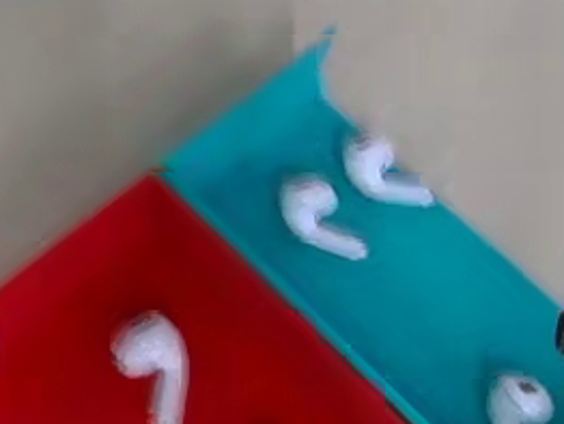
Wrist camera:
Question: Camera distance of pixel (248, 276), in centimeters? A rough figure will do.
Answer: Roughly 24 centimetres.

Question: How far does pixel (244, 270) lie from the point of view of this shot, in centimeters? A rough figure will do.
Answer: The camera is 24 centimetres from pixel (244, 270).

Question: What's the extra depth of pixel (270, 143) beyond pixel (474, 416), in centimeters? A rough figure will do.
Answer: Around 4 centimetres deeper.

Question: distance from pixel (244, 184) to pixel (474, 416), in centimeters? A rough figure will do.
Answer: It's about 10 centimetres.

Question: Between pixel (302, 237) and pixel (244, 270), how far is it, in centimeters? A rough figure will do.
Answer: Around 2 centimetres.

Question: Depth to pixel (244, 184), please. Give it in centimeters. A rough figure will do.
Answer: Around 26 centimetres.

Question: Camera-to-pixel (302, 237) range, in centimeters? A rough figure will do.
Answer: About 25 centimetres.

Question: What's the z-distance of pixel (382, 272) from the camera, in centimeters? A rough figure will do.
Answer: Pixel (382, 272) sits about 25 centimetres away.

